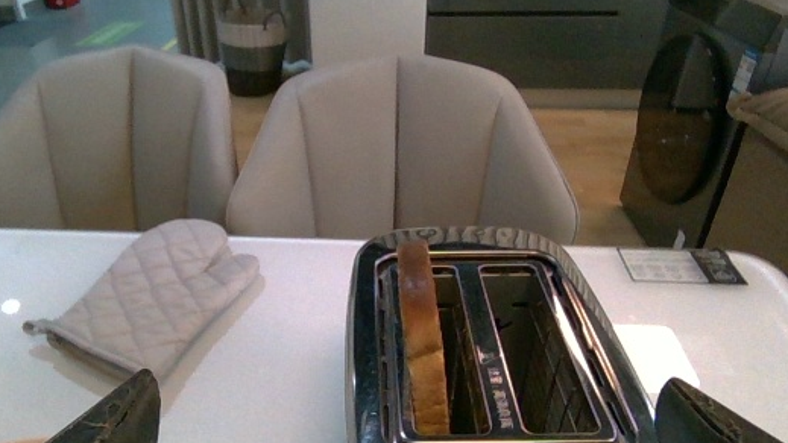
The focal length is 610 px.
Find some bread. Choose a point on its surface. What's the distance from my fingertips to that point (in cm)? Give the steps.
Where the fingertips would meet: at (404, 396), depth: about 10.0 cm
Bread: at (415, 279), depth: about 31.9 cm
Forward = object depth - fingertip depth = 31.9 - 10.0 = 21.9 cm
Right of the fingertips: about 2.3 cm
Down from the fingertips: about -1.2 cm
Distance = sqrt(forward^2 + right^2 + down^2) = sqrt(21.9^2 + 2.3^2 + (-1.2)^2) = 22.1 cm
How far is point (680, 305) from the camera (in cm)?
68.0
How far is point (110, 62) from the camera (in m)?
0.977
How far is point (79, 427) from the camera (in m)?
0.082
